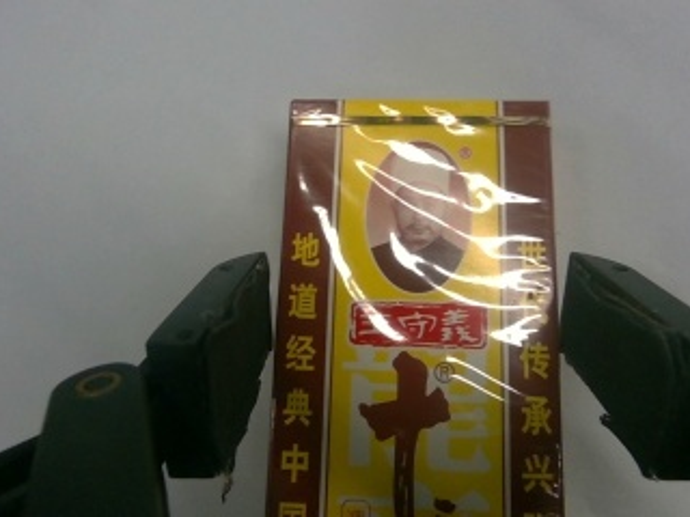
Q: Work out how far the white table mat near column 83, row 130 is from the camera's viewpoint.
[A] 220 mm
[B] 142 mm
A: [B]
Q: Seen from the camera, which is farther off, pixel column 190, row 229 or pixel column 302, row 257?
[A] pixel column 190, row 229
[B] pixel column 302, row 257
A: [A]
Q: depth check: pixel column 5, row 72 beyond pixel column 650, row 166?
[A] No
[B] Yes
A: [B]
